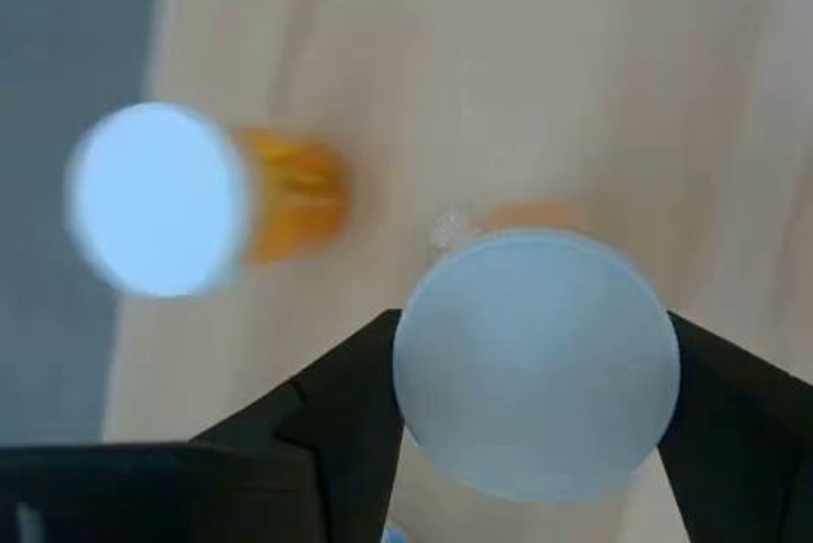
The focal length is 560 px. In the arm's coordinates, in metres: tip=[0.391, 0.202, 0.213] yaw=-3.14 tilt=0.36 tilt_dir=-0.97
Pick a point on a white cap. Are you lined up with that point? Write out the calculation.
White cap: at (426, 438)
Where the gripper would land: (518, 337)
Offset right in the picture ~ -0.012 m
Offset up in the picture ~ -0.013 m
Picture right, in the arm's axes = (cos(yaw), sin(yaw)) = (cos(-3.14), sin(-3.14)) = (-1.000, -0.002)
Picture up, in the arm's axes = (-sin(yaw), cos(yaw)) = (0.002, -1.000)
Move = offset right * picture right + offset up * picture up = -0.012 * (-1.000, -0.002) + (-0.013) * (0.002, -1.000) = (0.012, 0.013) m
New position = tip + move = (0.391, 0.202) + (0.012, 0.013) = (0.403, 0.215) m
Distance to move = sqrt(0.012**2 + 0.013**2) = 0.018 m
Lined up (within 0.02 m)? 0.018 < 0.02, so yes
